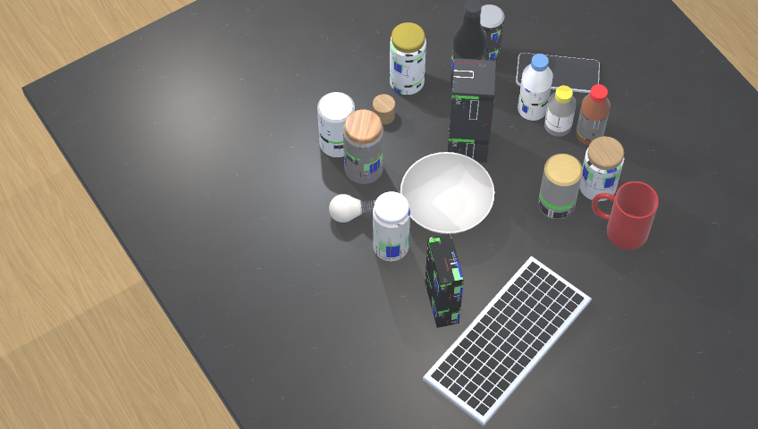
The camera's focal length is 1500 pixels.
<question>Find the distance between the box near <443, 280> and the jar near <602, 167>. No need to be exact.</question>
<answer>0.4 m</answer>
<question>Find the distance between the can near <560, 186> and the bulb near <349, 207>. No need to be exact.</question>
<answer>0.4 m</answer>
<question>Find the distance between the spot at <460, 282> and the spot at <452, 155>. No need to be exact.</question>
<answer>0.3 m</answer>
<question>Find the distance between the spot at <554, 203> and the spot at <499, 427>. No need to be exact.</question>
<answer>0.4 m</answer>
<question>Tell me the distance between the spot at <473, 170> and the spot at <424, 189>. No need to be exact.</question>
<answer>0.1 m</answer>
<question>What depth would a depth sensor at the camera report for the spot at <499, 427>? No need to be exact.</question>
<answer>2.5 m</answer>
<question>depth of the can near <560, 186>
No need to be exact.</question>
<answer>2.6 m</answer>
